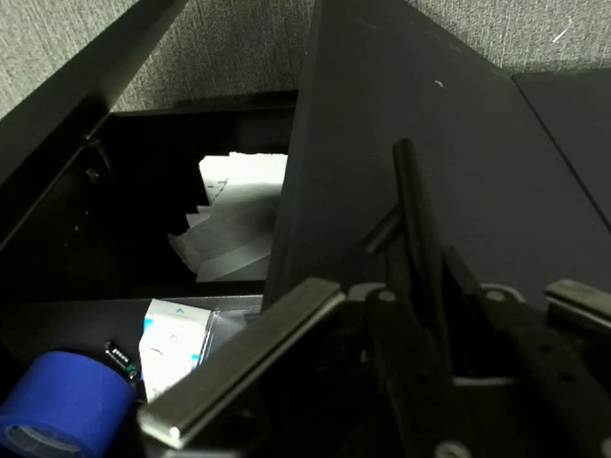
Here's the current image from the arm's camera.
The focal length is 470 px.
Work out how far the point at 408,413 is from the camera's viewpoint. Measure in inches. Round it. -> Roughly 3 in
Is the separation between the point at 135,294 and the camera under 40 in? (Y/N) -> Y
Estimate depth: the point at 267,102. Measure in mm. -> Roughly 870 mm
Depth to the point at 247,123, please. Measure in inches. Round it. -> Roughly 27 in
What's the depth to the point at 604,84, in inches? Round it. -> Roughly 25 in
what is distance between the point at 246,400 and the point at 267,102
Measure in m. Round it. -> Roughly 0.83 m
